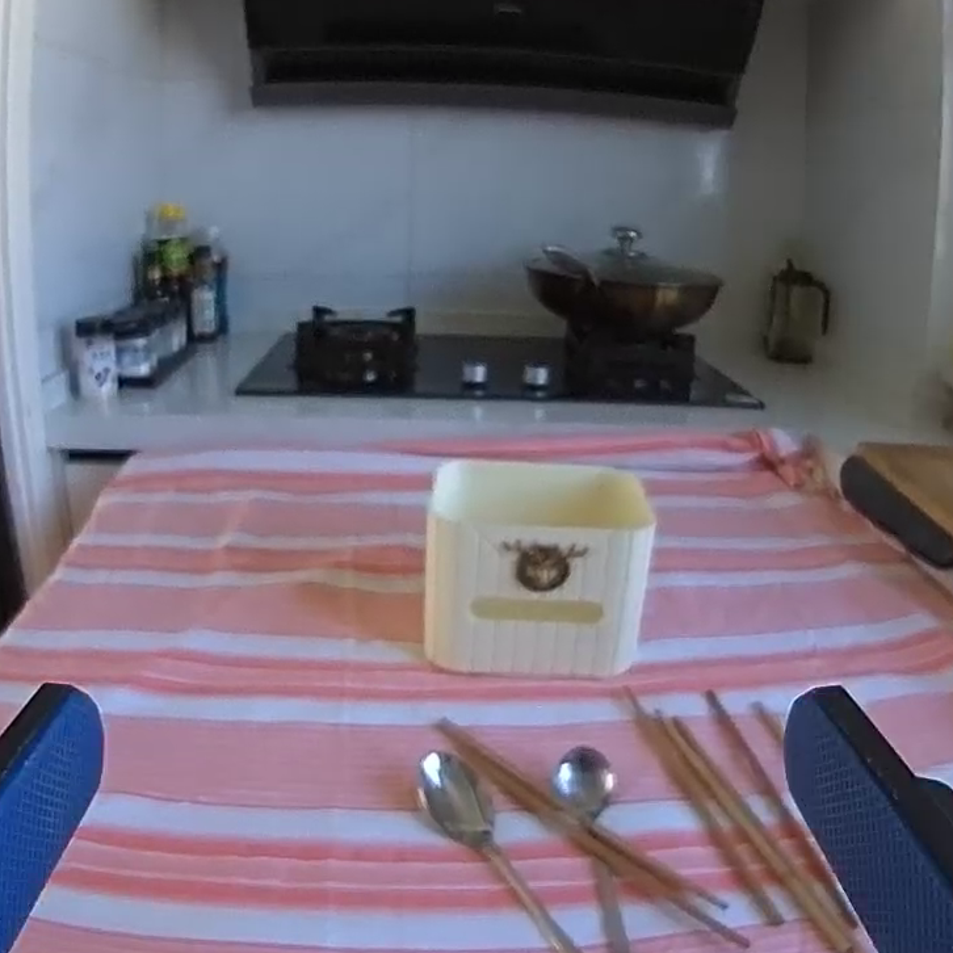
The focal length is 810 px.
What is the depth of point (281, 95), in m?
1.314
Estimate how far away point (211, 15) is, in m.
1.332
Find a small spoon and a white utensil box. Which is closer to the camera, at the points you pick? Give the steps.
Small spoon: pixel (450, 792), depth ≈ 44.3 cm
White utensil box: pixel (538, 554), depth ≈ 55.1 cm
Comparison: 44.3 < 55.1
Closer to the camera: small spoon
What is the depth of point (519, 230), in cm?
148.8
